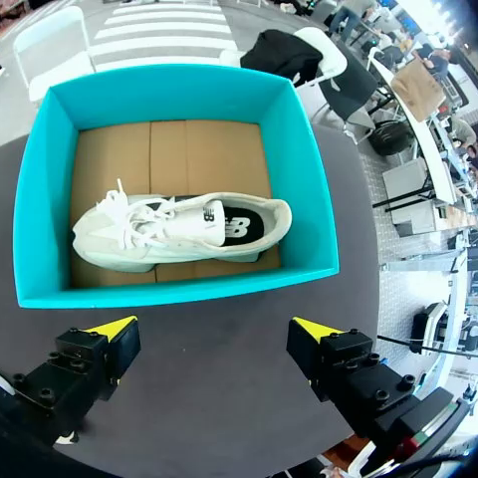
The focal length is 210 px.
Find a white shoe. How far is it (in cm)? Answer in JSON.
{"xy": [128, 234], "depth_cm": 22.3}
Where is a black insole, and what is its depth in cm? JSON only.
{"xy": [244, 224], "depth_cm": 27.6}
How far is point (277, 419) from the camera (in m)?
0.329
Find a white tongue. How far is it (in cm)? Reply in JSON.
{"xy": [199, 223], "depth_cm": 22.7}
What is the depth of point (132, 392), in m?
0.283
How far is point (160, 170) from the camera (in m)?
0.322
